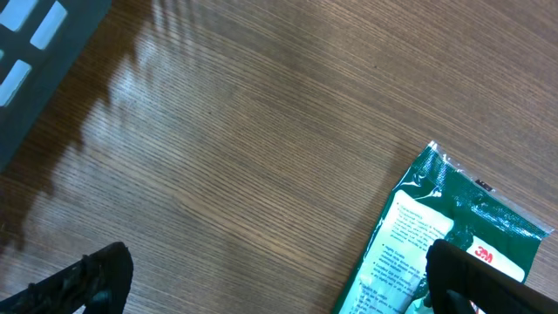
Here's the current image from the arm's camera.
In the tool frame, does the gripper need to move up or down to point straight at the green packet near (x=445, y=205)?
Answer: down
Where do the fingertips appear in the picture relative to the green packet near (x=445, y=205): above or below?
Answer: below
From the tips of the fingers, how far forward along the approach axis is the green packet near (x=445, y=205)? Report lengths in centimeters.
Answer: 11.8 cm
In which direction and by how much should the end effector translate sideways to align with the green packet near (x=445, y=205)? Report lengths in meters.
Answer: right 0.134 m
